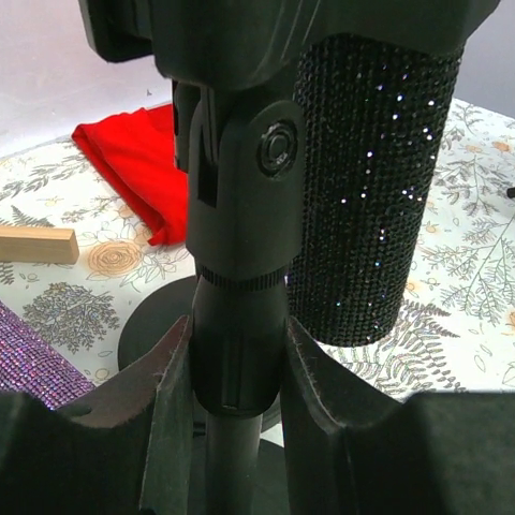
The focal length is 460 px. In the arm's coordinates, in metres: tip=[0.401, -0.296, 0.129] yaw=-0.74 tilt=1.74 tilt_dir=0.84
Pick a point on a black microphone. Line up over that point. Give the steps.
Black microphone: at (373, 86)
Spot straight below the gripper: (229, 480)
Error right in the image: about 0.024 m
Error up in the image: about -0.004 m
Image right, in the arm's axes = (cos(yaw), sin(yaw)) = (cos(-0.74), sin(-0.74)) = (0.738, -0.674)
Image up, in the arm's axes = (-sin(yaw), cos(yaw)) = (0.674, 0.738)
Move = error right * image right + error up * image up = 0.024 * (0.738, -0.674) + (-0.004) * (0.674, 0.738) = (0.015, -0.019) m
Goal = tip + move = (0.401, -0.296) + (0.015, -0.019) = (0.416, -0.315) m
Length of the move = sqrt(0.015^2 + (-0.019)^2) = 0.024 m
Lined up before moving (within 0.02 m)? 0.024 >= 0.02, so no
